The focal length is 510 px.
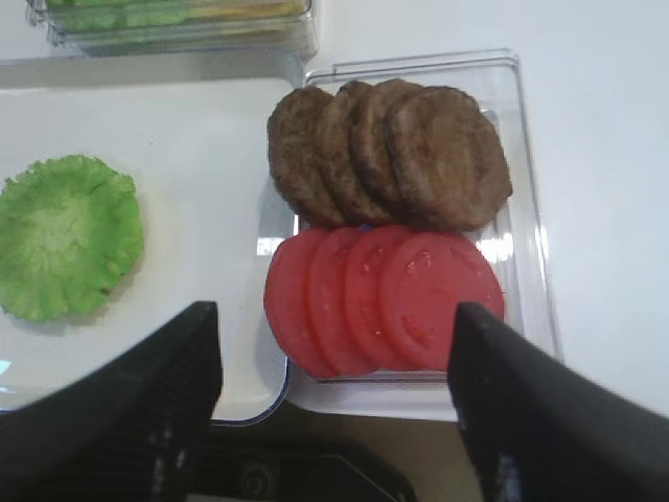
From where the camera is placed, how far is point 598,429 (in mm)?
66

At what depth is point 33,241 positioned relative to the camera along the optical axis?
340mm

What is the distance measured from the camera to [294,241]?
0.885ft

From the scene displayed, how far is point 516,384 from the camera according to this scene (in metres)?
0.083

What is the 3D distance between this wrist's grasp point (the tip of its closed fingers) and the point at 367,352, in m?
0.152

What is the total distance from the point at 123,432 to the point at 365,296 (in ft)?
0.687

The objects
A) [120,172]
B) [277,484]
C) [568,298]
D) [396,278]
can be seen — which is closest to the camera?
[396,278]

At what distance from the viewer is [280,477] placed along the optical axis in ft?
3.148

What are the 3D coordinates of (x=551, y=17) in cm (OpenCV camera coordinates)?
(15.0, -15.3, 36.2)

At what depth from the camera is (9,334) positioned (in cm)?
34.6

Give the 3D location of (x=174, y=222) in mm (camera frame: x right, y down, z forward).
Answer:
(-113, -9, 354)

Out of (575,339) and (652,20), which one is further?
(652,20)

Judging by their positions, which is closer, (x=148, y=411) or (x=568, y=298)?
(x=148, y=411)

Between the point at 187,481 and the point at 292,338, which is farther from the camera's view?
the point at 292,338

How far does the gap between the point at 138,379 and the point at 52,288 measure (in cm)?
28.7

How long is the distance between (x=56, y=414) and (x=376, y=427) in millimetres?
277

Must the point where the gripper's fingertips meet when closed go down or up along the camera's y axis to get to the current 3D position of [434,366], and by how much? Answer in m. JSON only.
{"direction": "down", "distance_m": 0.045}

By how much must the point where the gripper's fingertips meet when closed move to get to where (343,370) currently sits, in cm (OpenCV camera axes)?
(0.4, 4.5, 14.2)

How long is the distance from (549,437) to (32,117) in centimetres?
43.3

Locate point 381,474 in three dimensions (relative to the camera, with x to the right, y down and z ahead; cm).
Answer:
(8.2, 44.8, 96.2)

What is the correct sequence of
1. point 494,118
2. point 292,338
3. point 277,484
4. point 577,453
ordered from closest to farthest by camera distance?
1. point 577,453
2. point 292,338
3. point 494,118
4. point 277,484

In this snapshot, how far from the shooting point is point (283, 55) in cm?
35.8

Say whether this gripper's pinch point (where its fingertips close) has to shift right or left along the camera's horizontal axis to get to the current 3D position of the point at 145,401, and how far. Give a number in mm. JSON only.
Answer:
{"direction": "left", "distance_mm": 29}

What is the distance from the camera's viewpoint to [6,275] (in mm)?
335

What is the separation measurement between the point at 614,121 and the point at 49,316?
37.8 centimetres

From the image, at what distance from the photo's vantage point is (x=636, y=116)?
1.090 feet

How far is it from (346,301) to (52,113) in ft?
0.938
